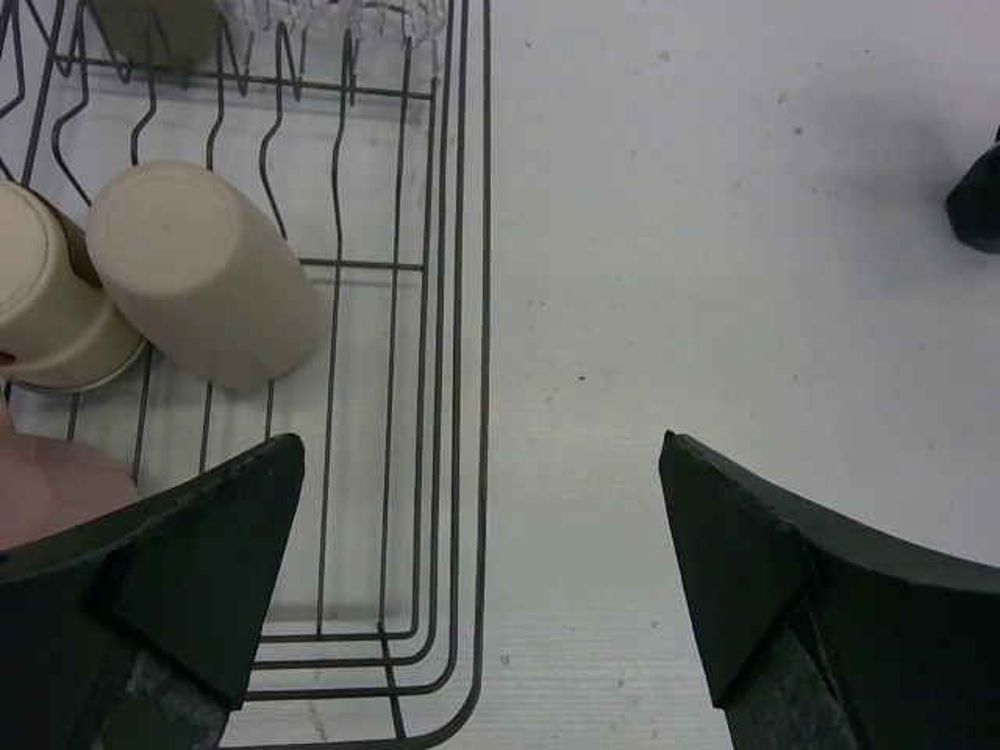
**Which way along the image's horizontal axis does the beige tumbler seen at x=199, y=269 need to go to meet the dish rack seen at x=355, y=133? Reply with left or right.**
right

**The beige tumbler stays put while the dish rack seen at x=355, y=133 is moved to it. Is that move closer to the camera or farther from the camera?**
closer

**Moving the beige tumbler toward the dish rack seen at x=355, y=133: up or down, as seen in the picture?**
up

